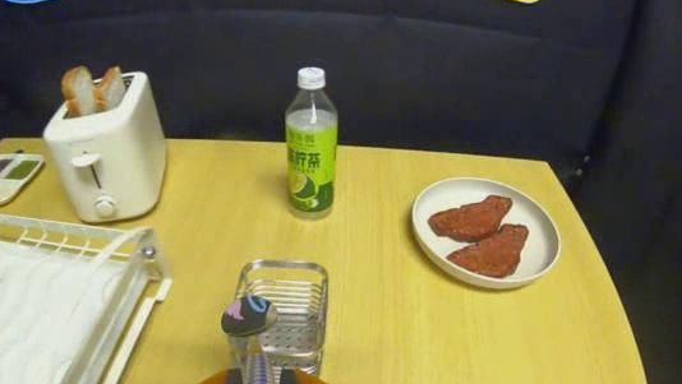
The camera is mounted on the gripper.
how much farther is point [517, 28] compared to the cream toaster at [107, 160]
22.0 centimeters.
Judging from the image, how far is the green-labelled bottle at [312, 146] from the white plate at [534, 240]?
31.6 centimeters.
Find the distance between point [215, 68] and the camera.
68.4 centimeters.
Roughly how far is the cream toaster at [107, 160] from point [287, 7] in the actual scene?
40.5 centimeters.
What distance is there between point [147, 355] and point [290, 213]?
27.7 centimeters.
